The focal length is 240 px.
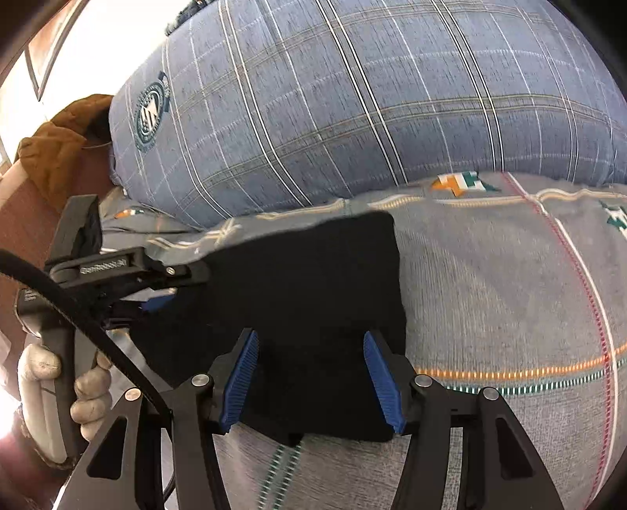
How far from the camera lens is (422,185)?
286mm

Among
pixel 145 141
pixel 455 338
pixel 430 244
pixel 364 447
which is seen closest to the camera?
pixel 364 447

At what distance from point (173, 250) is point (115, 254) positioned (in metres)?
0.332

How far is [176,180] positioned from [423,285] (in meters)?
0.449

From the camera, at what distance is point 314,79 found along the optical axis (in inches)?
9.66

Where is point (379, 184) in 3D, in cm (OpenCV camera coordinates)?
(9.8, -11.9, 31.4)

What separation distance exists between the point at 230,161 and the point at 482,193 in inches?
14.36

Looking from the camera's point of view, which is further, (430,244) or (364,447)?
(430,244)

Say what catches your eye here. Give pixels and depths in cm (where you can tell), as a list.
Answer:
- sheet (509,294): 12.8 cm
- brown jacket (51,149)
- pants (313,266)
- big blue plaid quilt (352,98): 24.7 cm

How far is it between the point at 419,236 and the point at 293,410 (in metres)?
0.178

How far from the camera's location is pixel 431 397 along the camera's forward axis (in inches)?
2.55

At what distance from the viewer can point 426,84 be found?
0.676 feet

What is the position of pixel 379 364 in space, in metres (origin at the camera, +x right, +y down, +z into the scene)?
(0.030, 0.041, 0.094)

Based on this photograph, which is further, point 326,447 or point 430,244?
point 430,244

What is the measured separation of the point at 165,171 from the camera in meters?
0.390

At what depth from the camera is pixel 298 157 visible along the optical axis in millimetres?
316

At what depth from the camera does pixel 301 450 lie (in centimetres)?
11.9

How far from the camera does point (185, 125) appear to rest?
32.8cm
